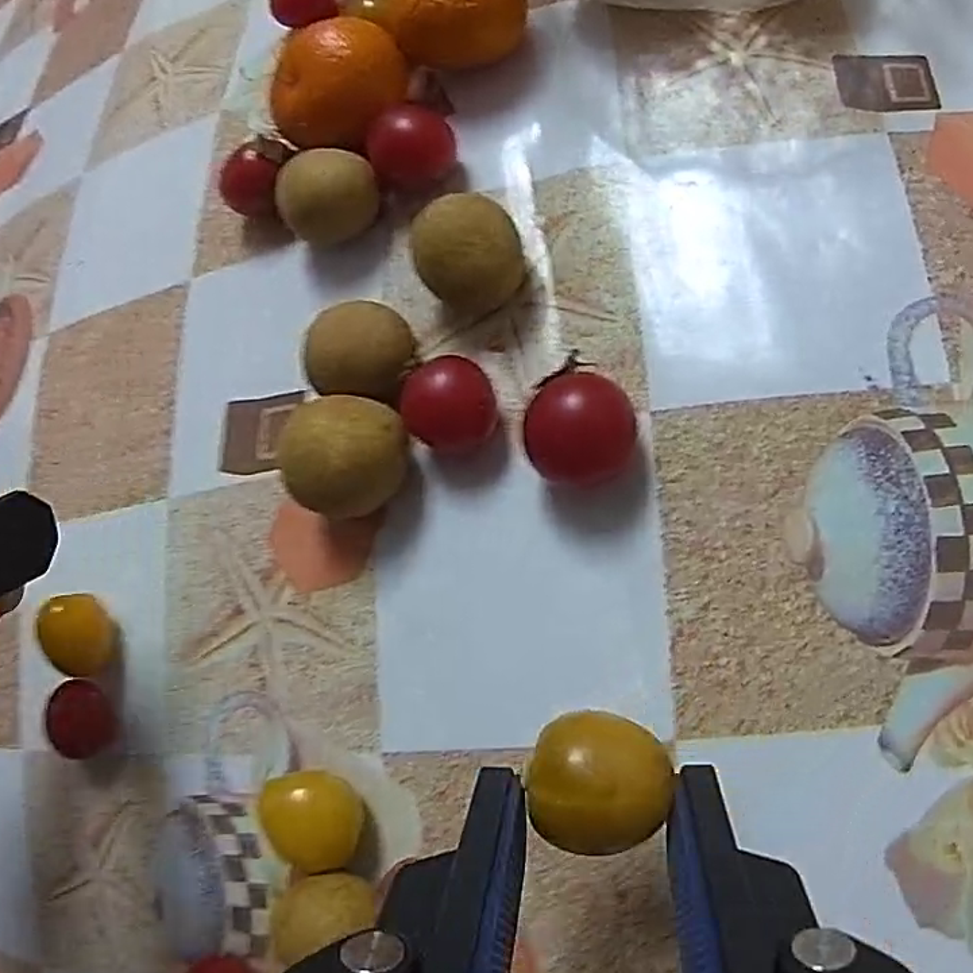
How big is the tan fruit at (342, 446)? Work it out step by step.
Actual size ~ 2.5 cm
Opposite edges: (342, 396), (342, 517)
Apparent size = 517 - 396 = 121 px
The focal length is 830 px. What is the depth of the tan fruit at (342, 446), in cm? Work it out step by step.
Distance from the camera = focal length * actual size / apparent size = 830 * 2.5 / 121 = 17.1 cm
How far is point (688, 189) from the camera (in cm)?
17.2
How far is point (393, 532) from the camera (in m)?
0.177
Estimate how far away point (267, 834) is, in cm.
15.8
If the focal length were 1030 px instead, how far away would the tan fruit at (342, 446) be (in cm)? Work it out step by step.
Distance from the camera = focal length * actual size / apparent size = 1030 * 2.5 / 121 = 21.3 cm
